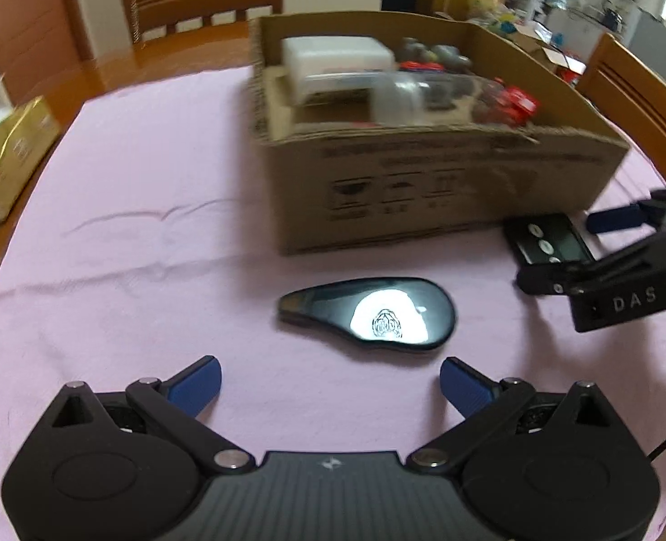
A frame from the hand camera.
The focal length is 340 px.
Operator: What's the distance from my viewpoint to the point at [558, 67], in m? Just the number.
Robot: 2.110
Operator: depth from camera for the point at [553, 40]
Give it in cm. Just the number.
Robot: 280.5
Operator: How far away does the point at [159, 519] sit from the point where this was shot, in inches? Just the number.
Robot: 1.5
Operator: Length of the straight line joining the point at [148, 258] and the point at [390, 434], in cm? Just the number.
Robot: 16.1
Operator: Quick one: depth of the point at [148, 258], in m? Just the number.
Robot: 0.177
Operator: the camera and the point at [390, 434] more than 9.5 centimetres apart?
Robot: yes
